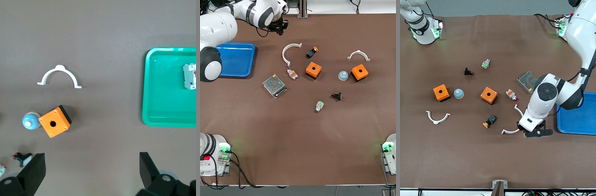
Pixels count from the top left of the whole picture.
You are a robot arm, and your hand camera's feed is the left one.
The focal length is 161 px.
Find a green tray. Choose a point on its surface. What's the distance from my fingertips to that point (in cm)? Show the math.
Where the fingertips would meet: pixel (92, 155), depth: about 16.4 cm
Green tray: pixel (168, 100), depth: about 55.8 cm
Forward = object depth - fingertip depth = 55.8 - 16.4 = 39.4 cm
Right of the fingertips: about 24.1 cm
Down from the fingertips: about -4.7 cm
Total distance = sqrt(forward^2 + right^2 + down^2) = sqrt(39.4^2 + 24.1^2 + (-4.7)^2) = 46.4 cm
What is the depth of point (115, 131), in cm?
59.3
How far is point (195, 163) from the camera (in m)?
0.60
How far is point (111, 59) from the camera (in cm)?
54.0
